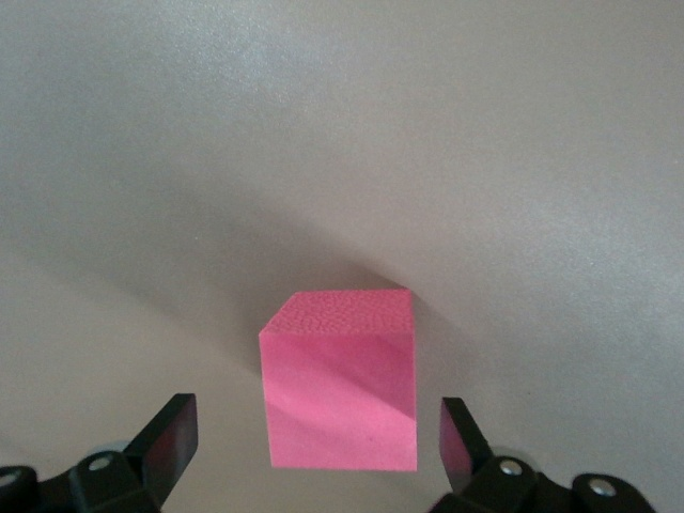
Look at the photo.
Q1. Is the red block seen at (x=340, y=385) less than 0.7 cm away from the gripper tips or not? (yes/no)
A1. No

